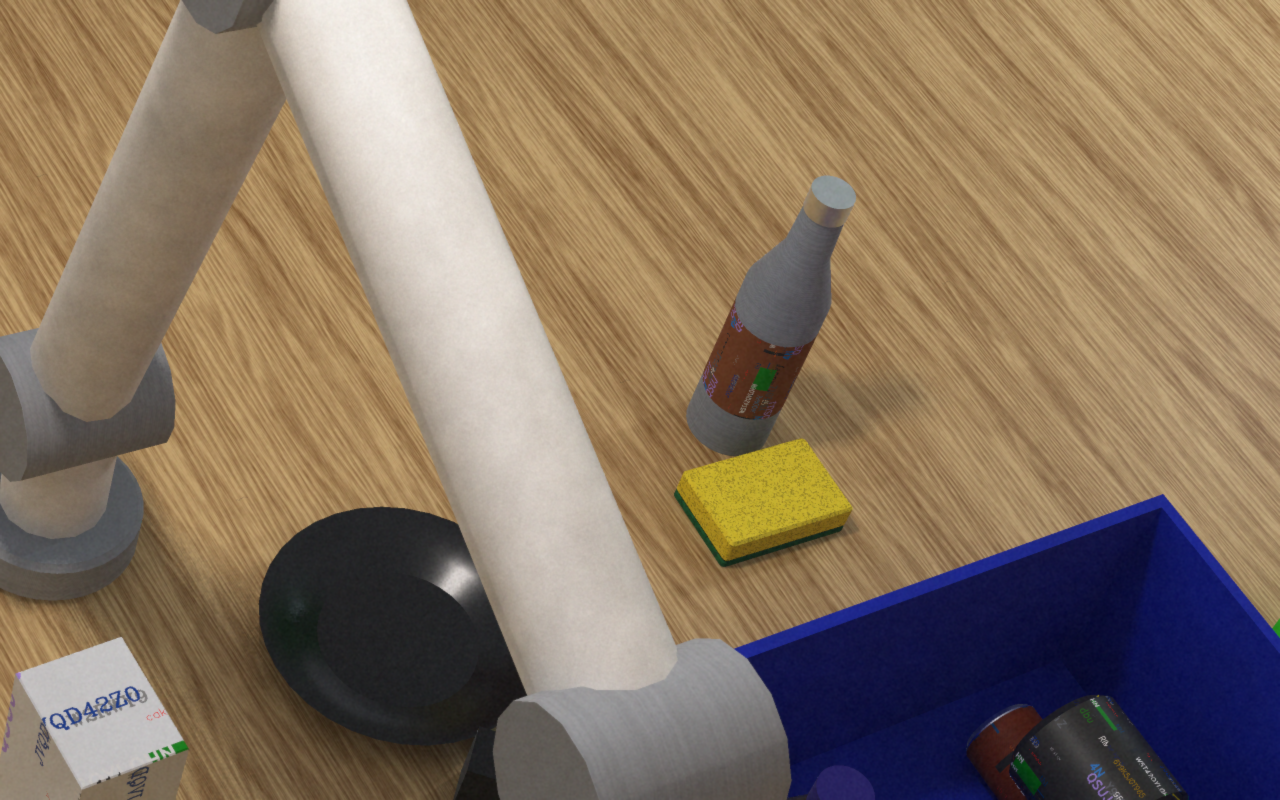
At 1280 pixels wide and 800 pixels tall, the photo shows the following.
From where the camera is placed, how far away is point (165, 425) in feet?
5.08

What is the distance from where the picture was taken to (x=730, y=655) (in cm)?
110.1

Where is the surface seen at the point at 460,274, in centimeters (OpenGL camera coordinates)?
(-7.5, 5.2, -111.2)

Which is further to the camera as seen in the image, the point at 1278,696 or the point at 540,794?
the point at 1278,696

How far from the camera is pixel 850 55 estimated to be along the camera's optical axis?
7.146ft

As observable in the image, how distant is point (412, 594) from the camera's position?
1687 mm

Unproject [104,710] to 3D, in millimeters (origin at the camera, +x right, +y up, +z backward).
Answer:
(-272, -158, -1352)

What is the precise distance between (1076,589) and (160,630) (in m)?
0.58

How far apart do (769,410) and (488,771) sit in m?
0.38

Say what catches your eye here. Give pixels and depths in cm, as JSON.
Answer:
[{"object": "sponge", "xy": [762, 502], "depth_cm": 179.1}, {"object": "bottle", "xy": [771, 328], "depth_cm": 175.4}]

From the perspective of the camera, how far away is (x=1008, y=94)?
2.20m

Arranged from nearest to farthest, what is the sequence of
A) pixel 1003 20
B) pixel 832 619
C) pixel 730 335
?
pixel 832 619 → pixel 730 335 → pixel 1003 20

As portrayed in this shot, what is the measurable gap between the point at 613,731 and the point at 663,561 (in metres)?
0.71

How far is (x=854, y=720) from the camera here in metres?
1.68

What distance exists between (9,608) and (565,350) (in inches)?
17.80

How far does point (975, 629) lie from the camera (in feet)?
5.49

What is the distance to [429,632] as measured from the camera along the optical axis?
167.1 centimetres

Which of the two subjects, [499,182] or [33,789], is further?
[499,182]
